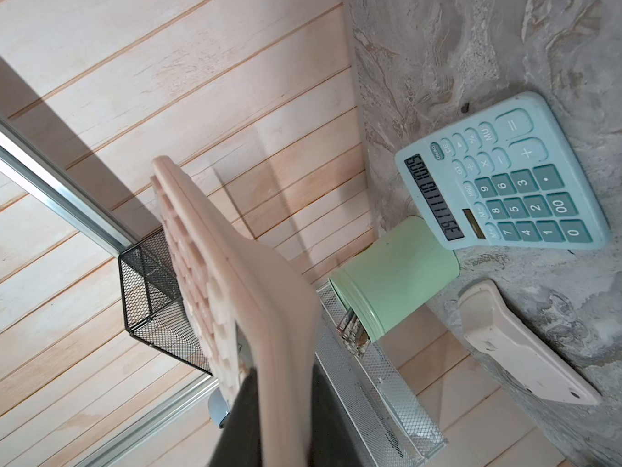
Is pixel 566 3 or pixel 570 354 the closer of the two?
pixel 566 3

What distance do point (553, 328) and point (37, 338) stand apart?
0.699m

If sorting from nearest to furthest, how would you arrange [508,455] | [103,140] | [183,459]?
[103,140], [508,455], [183,459]

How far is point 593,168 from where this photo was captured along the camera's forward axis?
22.2 centimetres

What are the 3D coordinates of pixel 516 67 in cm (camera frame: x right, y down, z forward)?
(14.3, -10.9, 22.3)

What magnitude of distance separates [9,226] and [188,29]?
307mm

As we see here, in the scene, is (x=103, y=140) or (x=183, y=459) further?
(x=183, y=459)

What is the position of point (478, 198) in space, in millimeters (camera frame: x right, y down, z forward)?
(155, -31, 301)

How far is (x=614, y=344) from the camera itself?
29.7 cm

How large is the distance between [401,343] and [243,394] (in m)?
0.686

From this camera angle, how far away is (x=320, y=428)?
0.071 m

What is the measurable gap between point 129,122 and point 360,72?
0.286 meters

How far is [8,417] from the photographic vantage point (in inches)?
21.25

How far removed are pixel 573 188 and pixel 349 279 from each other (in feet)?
0.870

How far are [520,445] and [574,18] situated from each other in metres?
0.651

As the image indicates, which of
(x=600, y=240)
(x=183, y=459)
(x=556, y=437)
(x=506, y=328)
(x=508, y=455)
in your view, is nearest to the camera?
(x=600, y=240)

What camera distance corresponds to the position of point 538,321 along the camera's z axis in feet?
1.228

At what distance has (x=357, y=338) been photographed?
0.437 m

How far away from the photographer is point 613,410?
13.76 inches

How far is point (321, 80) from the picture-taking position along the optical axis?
42.5cm

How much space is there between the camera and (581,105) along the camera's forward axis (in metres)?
0.204

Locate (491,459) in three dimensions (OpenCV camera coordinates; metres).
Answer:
(0.313, 0.368, 0.592)

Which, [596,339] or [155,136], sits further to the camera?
[155,136]
